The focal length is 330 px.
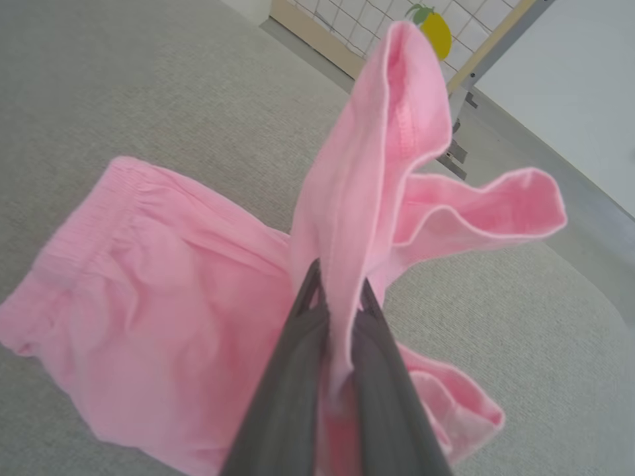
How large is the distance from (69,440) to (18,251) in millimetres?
108

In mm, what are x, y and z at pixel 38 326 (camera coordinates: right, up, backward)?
(-142, -45, -165)

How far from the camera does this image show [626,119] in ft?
2.345

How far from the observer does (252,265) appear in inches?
8.05

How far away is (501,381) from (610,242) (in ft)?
3.462

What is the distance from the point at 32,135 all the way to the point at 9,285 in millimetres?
97

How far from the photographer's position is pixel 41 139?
20.7 centimetres

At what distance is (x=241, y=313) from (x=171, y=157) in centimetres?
12.3

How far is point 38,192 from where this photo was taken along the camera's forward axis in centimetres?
19.7

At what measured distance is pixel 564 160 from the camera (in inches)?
34.35

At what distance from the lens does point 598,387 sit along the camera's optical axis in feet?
1.005

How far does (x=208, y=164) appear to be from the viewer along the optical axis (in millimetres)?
240

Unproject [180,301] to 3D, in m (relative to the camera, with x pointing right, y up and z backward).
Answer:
(-0.076, -0.035, -0.183)

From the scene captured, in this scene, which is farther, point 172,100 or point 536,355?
point 536,355

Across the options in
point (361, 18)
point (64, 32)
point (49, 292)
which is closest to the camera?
point (49, 292)

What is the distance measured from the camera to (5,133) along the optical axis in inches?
7.94

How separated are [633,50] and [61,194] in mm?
962

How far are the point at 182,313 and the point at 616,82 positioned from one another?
3.118ft

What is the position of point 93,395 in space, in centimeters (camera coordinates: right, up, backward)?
(-11.4, -8.0, -16.6)

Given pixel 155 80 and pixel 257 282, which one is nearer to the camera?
pixel 257 282

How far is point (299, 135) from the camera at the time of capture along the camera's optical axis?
0.917 feet

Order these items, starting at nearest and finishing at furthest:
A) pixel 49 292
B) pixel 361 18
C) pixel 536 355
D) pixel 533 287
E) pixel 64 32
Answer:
1. pixel 49 292
2. pixel 64 32
3. pixel 536 355
4. pixel 533 287
5. pixel 361 18

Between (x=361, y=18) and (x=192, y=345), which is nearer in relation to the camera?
(x=192, y=345)
